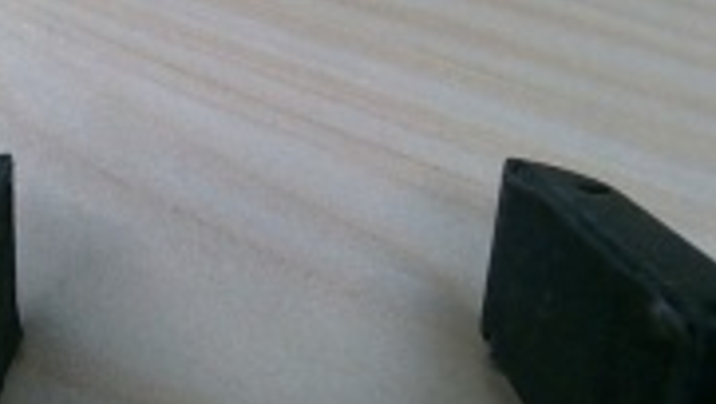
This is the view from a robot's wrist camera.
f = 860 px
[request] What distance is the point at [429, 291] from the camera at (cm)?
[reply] ~11.6 cm.
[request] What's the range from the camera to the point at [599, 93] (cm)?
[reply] ~13.7 cm.
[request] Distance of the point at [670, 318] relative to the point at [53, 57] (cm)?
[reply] ~8.9 cm.
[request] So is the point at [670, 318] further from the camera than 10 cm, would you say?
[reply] No.
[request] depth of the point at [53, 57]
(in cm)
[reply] ~12.2 cm.
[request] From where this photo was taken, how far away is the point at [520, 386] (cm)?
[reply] ~10.6 cm.
